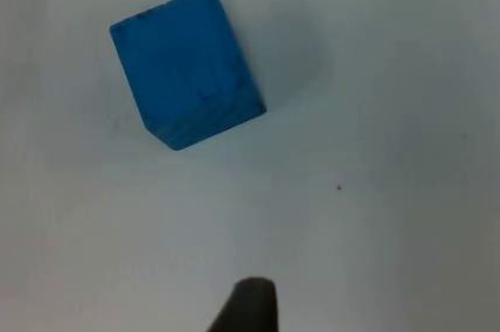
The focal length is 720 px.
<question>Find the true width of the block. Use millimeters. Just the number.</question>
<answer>49</answer>
